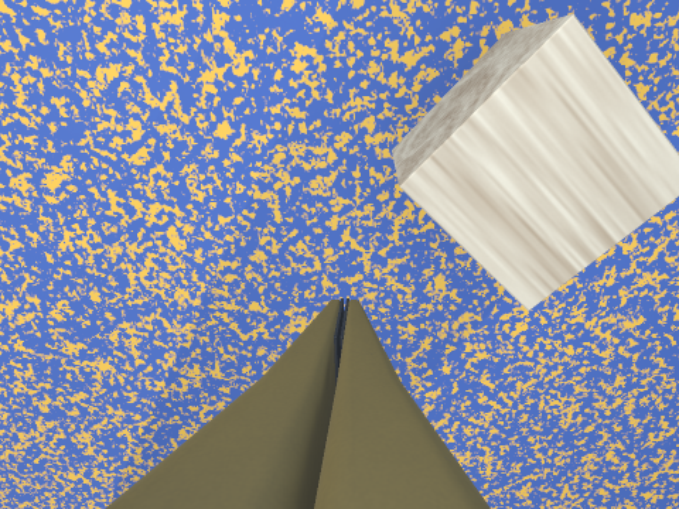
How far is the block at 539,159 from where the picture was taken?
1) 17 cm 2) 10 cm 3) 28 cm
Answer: 2
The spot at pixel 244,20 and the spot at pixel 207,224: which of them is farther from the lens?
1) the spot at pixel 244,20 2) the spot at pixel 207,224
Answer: 2
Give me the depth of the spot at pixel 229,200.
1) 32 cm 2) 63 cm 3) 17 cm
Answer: 3
